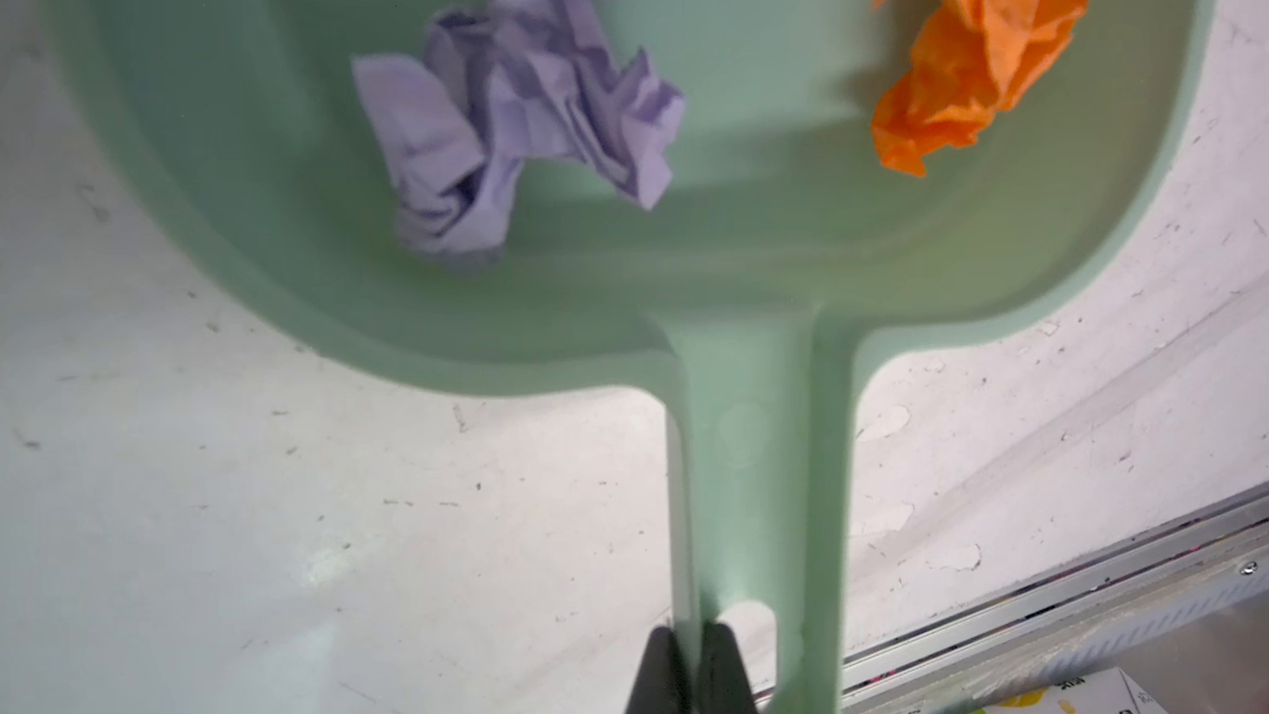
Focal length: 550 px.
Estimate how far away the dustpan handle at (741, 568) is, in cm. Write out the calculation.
True size ≈ 2.7 cm
Opposite edges: (672, 571), (844, 565)
Apparent size = √((844 - 672)² + (571 - 565)²) = 172 px
Depth = focal length × true size / apparent size = 550 × 2.7 / 172 = 8.6 cm
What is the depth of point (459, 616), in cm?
16.3
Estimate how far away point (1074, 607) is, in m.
0.299
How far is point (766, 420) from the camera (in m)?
0.085
